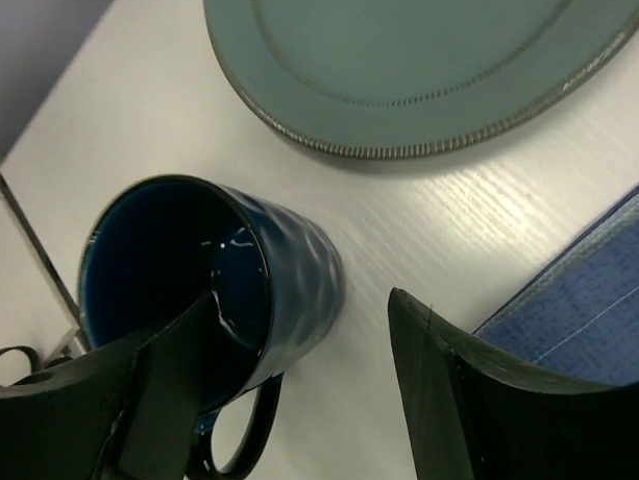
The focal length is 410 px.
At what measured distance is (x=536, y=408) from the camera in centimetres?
4.9

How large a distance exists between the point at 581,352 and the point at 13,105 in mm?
407

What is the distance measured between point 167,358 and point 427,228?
0.441ft

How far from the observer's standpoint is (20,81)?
310mm

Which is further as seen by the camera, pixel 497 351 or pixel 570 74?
pixel 570 74

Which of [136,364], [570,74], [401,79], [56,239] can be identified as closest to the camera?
[136,364]

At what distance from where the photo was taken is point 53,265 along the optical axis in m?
0.291

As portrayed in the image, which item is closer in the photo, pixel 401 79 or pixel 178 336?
pixel 178 336

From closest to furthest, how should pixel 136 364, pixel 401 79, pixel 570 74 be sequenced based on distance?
pixel 136 364, pixel 570 74, pixel 401 79

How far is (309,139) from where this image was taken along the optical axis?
0.666ft

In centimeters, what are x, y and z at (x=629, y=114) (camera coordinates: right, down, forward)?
(12.6, -5.1, 16.7)

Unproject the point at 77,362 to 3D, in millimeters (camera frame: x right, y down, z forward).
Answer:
(-50, 26, 84)

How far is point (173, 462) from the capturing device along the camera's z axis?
3.97 inches

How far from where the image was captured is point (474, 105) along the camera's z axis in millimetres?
180

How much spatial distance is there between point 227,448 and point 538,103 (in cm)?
23.1

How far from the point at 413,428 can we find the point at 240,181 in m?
0.164

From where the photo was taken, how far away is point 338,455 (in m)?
0.204

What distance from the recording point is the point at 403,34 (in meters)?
0.202

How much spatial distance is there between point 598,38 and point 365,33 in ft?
0.335

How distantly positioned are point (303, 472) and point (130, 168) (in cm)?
20.9

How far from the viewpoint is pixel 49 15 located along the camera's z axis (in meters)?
0.291

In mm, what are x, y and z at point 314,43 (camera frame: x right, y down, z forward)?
(-3, -105, 220)
